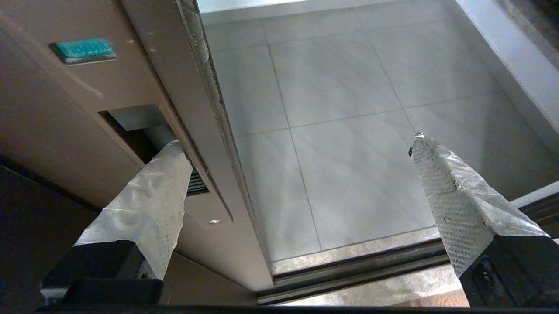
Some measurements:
* **camera-to-spot at 364,87 distance (m):** 1.56
* **closest between the spot at 316,119 and the floor track at 349,270:** floor track at 349,270
* **depth reading for the spot at 245,99 (m):** 1.49
* **camera range to the spot at 320,224 (m):** 1.27
